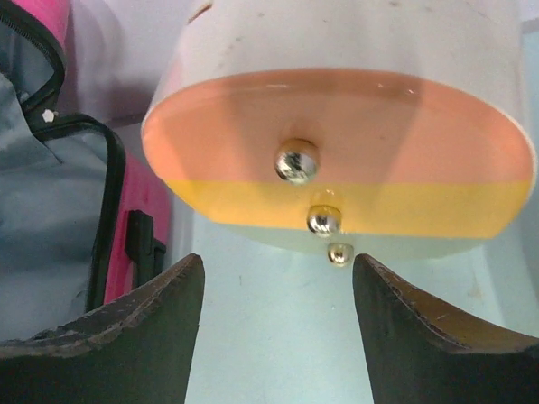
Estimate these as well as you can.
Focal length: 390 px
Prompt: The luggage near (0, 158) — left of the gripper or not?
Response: yes

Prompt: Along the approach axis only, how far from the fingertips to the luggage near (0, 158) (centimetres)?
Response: I'd say 25.1 cm.

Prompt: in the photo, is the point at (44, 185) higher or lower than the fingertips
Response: The point at (44, 185) is higher in the photo.

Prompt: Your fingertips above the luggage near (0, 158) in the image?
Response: No.

